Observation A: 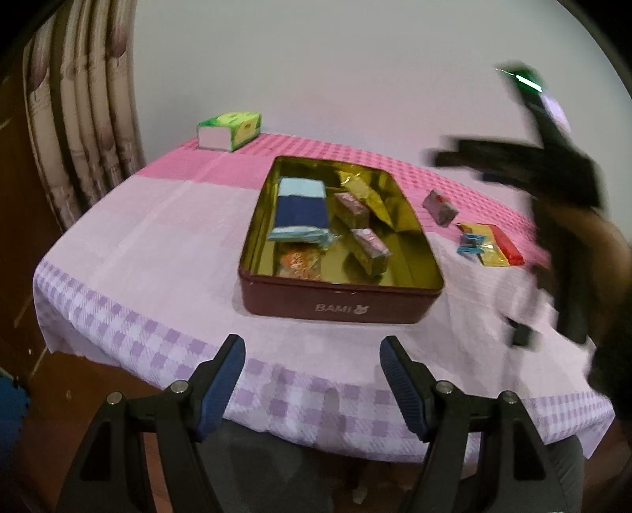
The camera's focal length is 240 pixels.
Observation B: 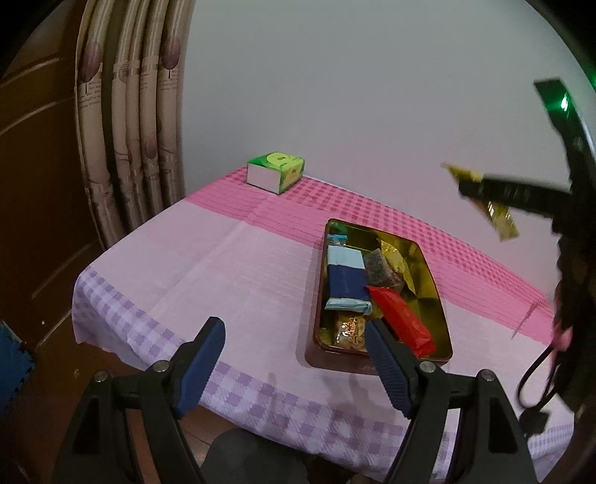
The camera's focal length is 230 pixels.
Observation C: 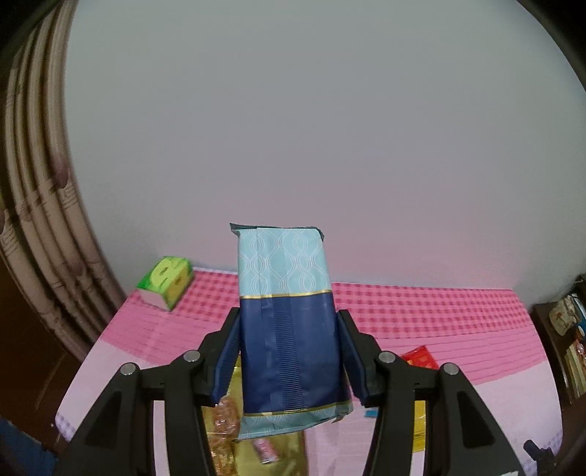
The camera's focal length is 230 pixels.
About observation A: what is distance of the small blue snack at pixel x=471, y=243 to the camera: Along the camera's viewing axis, the small blue snack at pixel x=471, y=243 is 0.312 meters out.
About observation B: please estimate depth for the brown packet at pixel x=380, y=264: The brown packet at pixel x=380, y=264 appears at a camera distance of 0.307 meters.
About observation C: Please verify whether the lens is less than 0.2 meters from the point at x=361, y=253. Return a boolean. false
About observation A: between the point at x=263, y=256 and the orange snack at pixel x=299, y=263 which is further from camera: Between the point at x=263, y=256 and the orange snack at pixel x=299, y=263, the greater distance from the camera belongs to the point at x=263, y=256.
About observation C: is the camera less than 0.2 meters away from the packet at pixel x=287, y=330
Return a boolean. true
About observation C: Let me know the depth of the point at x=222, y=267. Seen from the camera, the point at x=222, y=267 lies at a depth of 0.595 meters.
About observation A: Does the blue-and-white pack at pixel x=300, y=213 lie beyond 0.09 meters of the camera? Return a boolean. true
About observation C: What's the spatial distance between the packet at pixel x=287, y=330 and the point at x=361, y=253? From the packet at pixel x=287, y=330 to the point at x=361, y=253 it is 0.426 meters.
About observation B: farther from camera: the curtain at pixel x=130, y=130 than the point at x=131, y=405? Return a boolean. true
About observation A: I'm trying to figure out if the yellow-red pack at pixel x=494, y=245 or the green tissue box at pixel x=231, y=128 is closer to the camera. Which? Between the yellow-red pack at pixel x=494, y=245 and the green tissue box at pixel x=231, y=128, the one that comes first in depth is the yellow-red pack.
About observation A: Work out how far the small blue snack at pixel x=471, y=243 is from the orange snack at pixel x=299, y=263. The small blue snack at pixel x=471, y=243 and the orange snack at pixel x=299, y=263 are 0.274 meters apart.
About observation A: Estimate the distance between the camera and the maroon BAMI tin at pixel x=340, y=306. Seen from the camera, the maroon BAMI tin at pixel x=340, y=306 lies at a depth of 0.196 meters.
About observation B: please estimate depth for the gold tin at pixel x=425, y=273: Measured from the camera, the gold tin at pixel x=425, y=273 is 0.326 meters away.
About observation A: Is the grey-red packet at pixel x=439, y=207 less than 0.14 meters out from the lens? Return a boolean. false
